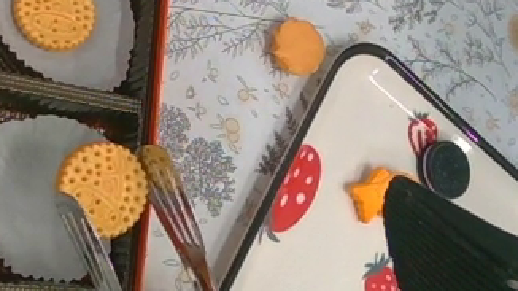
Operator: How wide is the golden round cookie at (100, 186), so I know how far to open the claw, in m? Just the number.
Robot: 0.045
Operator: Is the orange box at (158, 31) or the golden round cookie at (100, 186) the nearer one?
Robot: golden round cookie
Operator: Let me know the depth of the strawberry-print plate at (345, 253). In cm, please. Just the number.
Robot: 48.5
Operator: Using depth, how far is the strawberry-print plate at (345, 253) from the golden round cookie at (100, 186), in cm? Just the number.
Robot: 22.7
